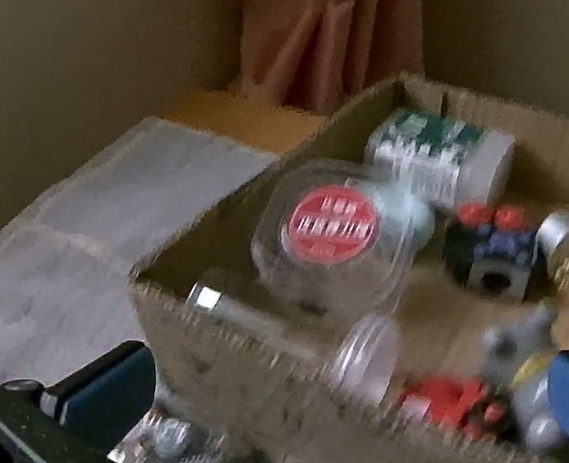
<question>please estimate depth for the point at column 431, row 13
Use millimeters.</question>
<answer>About 937 mm</answer>
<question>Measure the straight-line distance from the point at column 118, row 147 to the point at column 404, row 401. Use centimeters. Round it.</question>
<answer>About 32 cm</answer>
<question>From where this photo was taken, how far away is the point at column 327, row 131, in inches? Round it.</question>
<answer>About 14 in</answer>
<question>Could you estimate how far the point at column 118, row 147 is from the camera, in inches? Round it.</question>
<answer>About 19 in</answer>
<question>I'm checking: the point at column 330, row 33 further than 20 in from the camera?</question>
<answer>Yes</answer>
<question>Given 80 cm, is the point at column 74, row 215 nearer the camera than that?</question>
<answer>Yes</answer>
